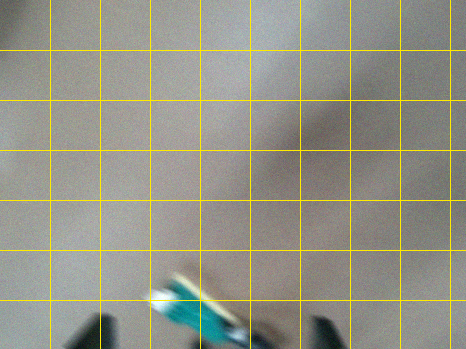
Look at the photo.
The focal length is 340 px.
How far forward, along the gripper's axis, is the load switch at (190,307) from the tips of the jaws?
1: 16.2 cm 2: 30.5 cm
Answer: 2
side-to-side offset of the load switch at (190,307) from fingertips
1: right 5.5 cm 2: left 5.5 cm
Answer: 2
